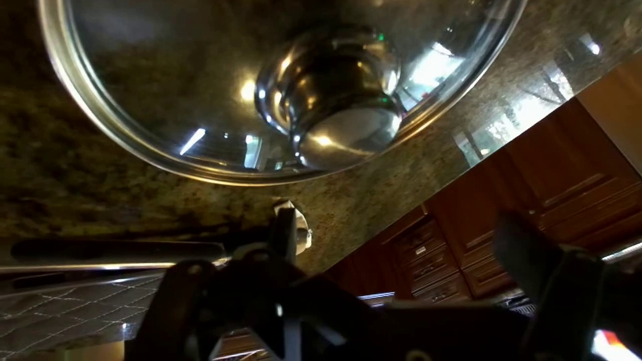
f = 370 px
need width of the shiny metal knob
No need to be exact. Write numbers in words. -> fifty-four millimetres
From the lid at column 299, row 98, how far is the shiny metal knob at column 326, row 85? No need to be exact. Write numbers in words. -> eleven millimetres
